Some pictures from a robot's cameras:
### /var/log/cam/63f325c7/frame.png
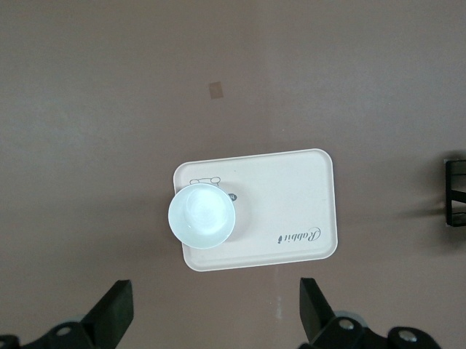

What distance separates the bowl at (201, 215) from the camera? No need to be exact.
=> 21 in
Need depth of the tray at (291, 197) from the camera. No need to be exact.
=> 22 in
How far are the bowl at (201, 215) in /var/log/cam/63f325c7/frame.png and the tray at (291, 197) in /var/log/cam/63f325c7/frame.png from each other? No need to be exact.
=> 7 in
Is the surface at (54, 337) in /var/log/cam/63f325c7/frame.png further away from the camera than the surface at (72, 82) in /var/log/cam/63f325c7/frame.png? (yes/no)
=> no
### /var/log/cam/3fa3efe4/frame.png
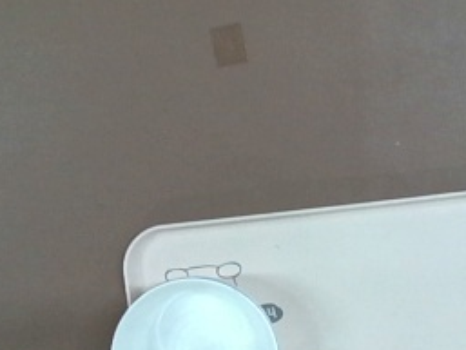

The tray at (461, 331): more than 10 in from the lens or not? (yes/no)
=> yes
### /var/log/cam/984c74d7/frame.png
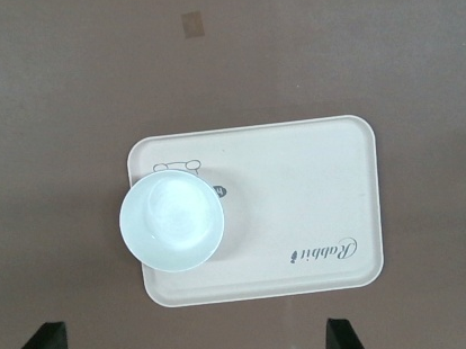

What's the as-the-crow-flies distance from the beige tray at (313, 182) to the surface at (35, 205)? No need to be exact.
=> 14 in
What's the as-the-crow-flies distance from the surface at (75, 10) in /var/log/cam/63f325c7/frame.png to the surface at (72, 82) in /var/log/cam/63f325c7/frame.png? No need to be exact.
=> 5 in
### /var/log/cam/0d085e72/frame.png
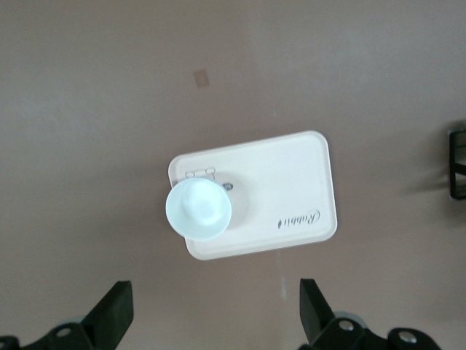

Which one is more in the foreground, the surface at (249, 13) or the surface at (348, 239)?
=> the surface at (249, 13)
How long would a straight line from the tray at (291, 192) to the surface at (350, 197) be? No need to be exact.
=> 5 in
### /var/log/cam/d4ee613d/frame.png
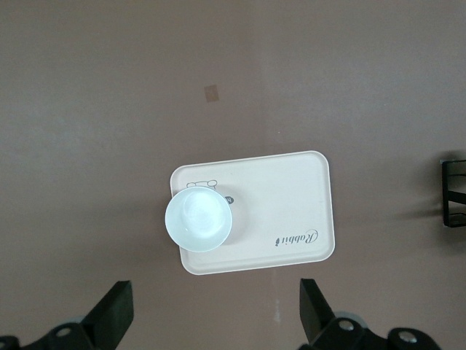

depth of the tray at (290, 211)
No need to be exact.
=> 22 in
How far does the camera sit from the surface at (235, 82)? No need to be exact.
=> 21 in
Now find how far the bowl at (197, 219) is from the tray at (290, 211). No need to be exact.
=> 7 in
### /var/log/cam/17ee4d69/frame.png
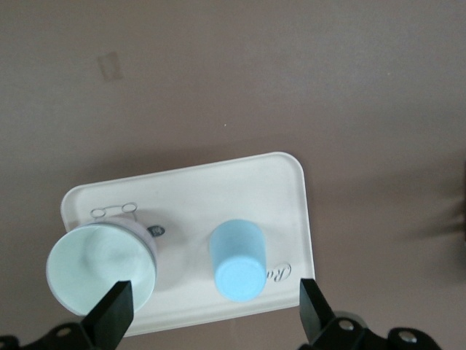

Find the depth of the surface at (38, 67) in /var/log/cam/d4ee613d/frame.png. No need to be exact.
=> 21 in
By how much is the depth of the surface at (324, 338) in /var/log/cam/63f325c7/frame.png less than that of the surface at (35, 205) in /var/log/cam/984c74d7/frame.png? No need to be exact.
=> 18 in
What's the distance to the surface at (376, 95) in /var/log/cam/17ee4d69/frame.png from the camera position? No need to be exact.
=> 14 in
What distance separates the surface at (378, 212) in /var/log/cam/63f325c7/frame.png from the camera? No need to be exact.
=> 22 in
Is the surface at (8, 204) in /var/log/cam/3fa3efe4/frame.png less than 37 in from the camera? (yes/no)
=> yes
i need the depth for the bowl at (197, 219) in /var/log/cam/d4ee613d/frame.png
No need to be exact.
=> 21 in
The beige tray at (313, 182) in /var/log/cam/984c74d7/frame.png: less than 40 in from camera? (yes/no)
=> yes
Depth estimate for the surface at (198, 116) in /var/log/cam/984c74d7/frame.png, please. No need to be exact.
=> 21 in
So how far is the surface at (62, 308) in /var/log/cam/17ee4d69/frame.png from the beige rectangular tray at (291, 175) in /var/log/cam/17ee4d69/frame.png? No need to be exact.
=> 14 in
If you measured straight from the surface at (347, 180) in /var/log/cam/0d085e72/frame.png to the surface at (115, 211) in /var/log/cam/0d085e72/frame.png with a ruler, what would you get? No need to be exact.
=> 18 in
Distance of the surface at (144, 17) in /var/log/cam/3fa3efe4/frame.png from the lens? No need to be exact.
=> 22 in
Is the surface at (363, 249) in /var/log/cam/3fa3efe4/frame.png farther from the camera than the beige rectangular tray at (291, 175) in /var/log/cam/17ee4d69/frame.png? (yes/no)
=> yes
